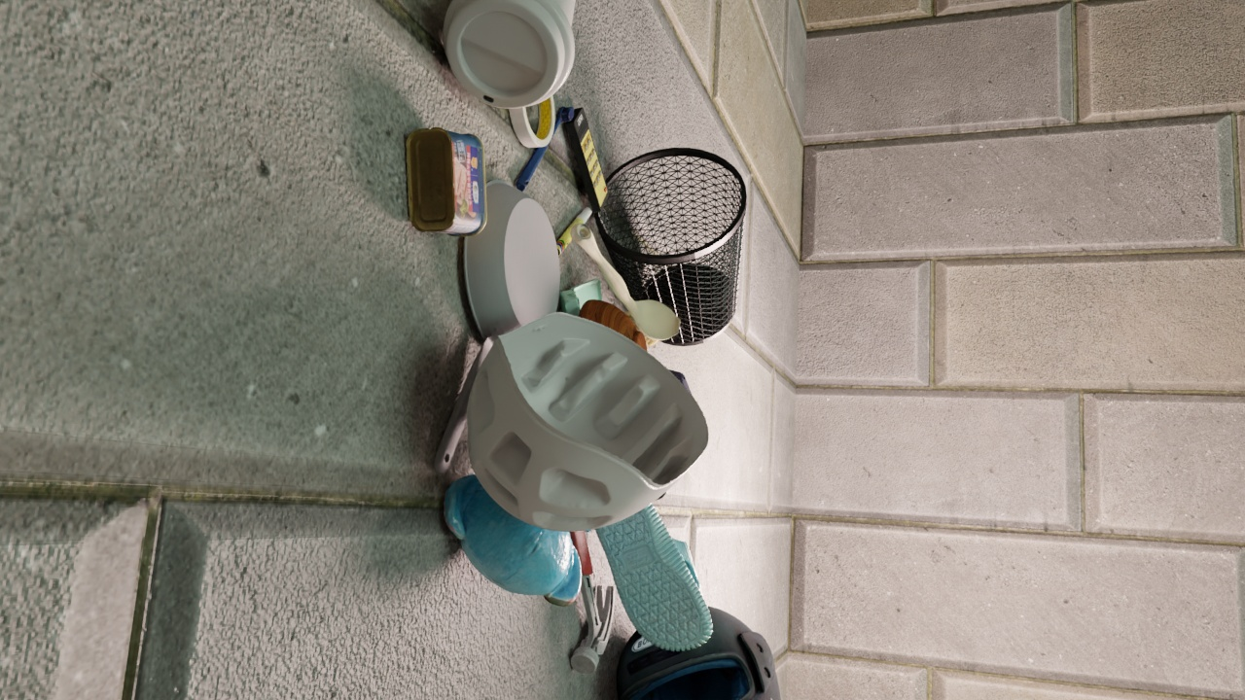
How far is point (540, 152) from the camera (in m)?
1.101
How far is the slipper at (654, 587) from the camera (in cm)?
127.7
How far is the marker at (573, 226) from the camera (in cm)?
119.2
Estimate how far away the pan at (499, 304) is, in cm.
96.9
